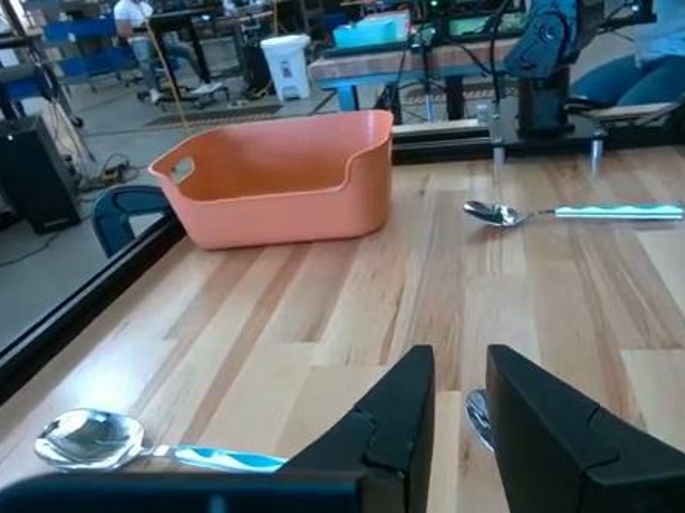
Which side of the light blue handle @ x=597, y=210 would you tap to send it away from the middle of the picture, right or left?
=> Left
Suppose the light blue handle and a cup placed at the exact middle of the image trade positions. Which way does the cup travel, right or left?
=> Right
